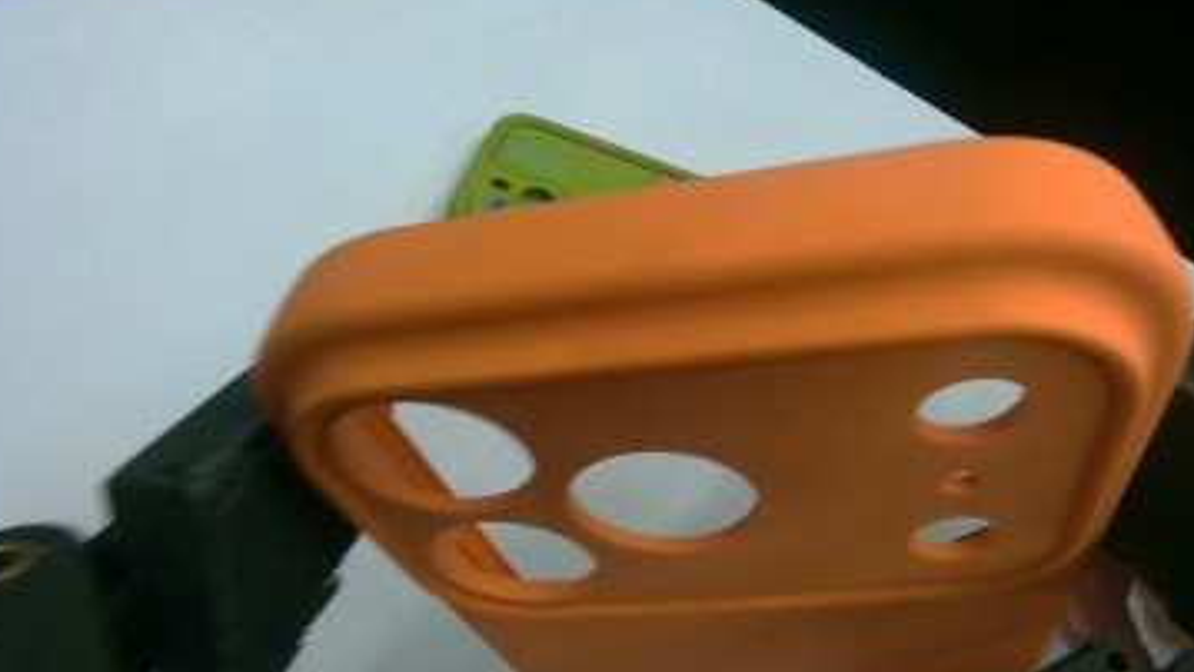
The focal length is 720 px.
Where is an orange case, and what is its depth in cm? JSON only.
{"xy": [736, 317], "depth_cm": 5.5}
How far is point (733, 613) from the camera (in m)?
0.089
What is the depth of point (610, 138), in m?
0.321
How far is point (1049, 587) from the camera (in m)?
0.083
